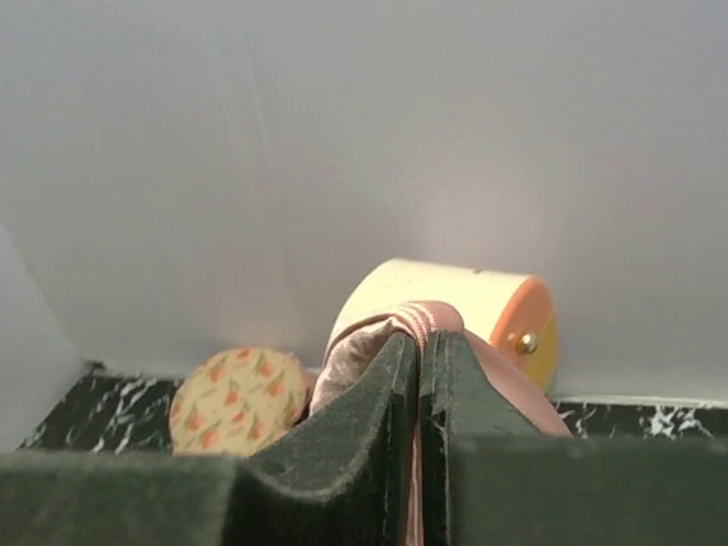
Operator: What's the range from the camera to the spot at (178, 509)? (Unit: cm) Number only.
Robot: 3.4
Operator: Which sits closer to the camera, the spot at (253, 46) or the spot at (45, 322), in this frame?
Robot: spot at (253, 46)
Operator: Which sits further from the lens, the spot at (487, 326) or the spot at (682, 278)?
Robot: spot at (682, 278)
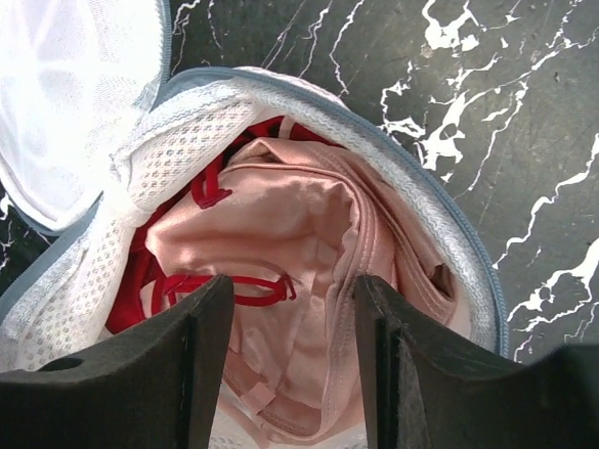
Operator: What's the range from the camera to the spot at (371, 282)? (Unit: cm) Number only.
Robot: 12.9
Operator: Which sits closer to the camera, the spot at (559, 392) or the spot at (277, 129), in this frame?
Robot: spot at (559, 392)
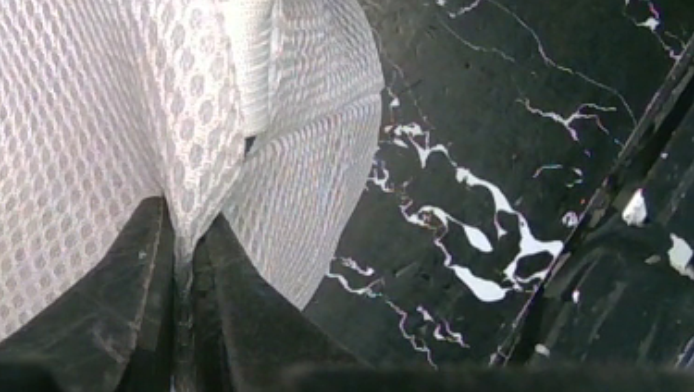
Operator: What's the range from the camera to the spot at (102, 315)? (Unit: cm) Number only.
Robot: 9.0
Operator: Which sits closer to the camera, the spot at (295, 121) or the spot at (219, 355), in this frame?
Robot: spot at (219, 355)
